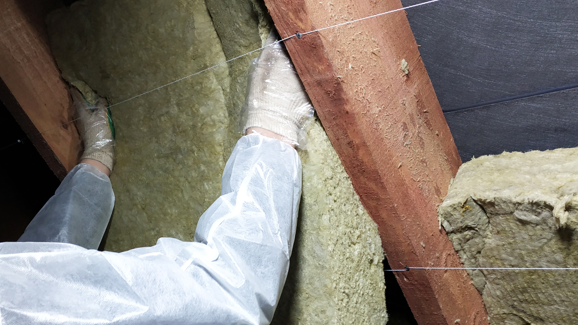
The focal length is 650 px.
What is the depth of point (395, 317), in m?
1.488
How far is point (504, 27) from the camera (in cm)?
109.3
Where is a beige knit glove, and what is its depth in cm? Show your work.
Pixel: (277, 95)
Edge pixels: (270, 34), (288, 142)
Span in the image = sqrt((288 - 270)**2 + (142 - 34)**2) = 109 px
True span ~ 17.0 cm
Distance from the camera = focal length * true span / span in the image = 650 * 17.0 / 109 = 101.4 cm
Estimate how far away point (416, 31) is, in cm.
117.7
